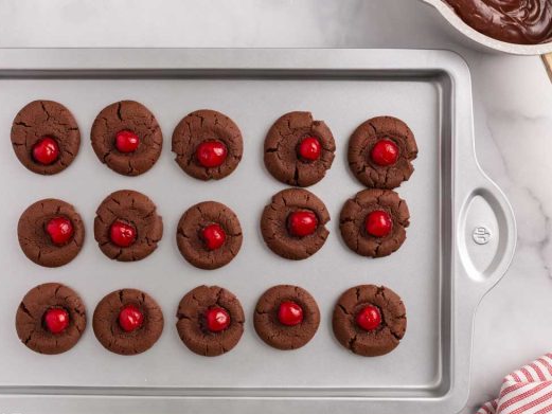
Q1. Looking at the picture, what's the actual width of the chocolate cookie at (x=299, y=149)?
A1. About 5.3 cm.

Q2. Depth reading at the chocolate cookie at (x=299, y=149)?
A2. 66.5 cm from the camera.

